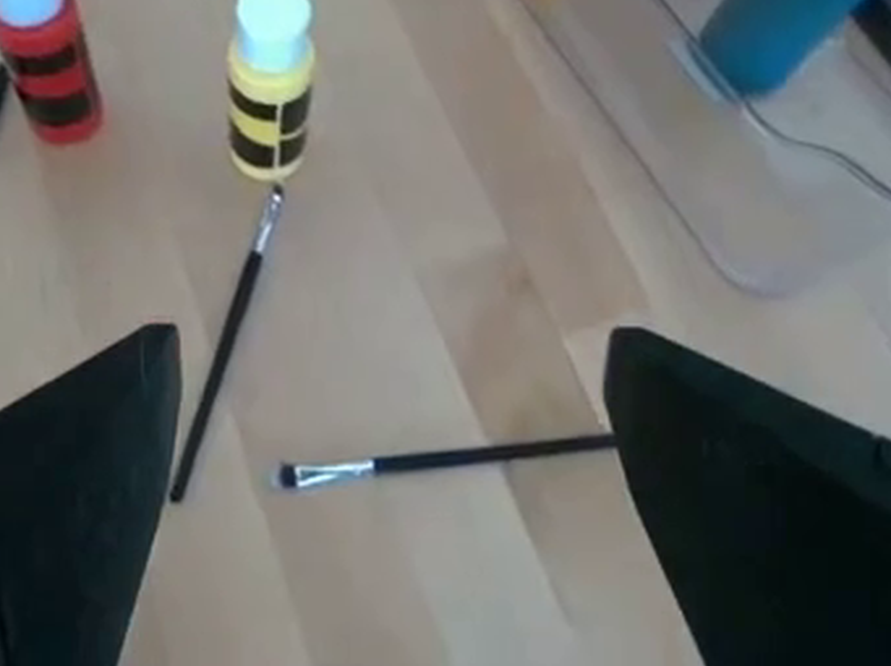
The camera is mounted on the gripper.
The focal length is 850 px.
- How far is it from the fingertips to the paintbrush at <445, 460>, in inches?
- 9 inches
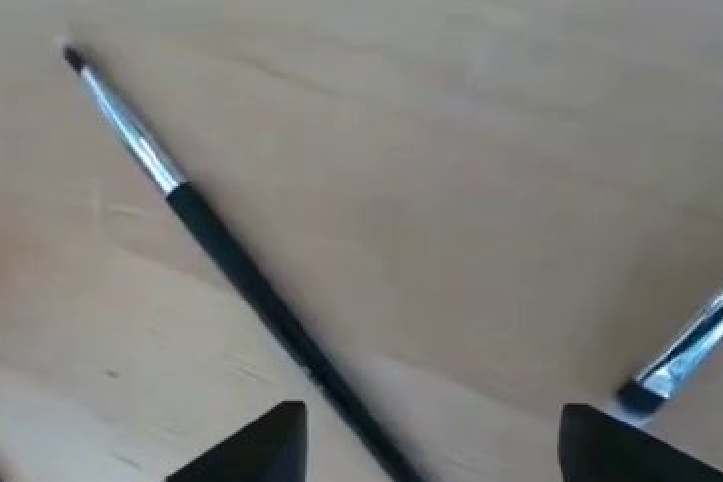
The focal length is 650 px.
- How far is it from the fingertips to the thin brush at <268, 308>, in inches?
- 2 inches
